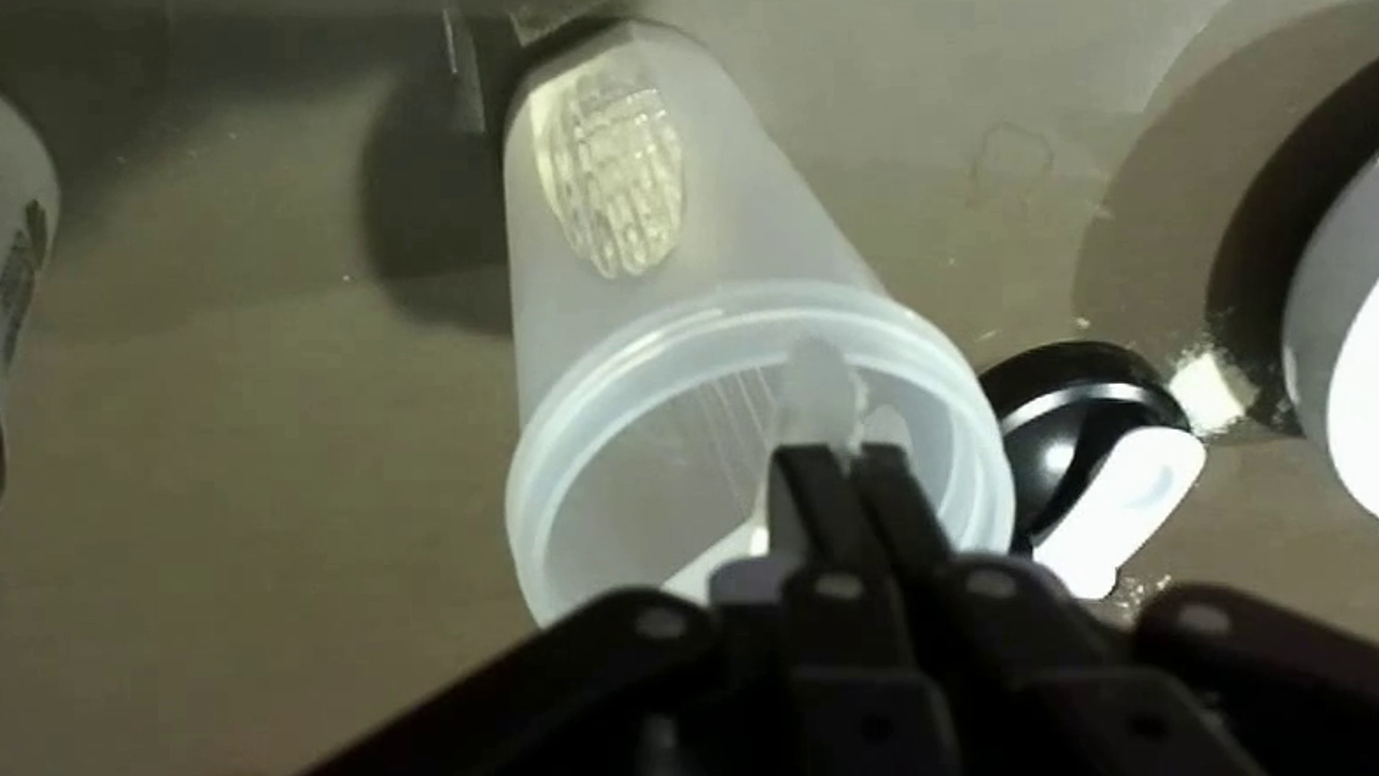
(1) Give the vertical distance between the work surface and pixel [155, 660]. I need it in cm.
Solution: about 0.0 centimetres
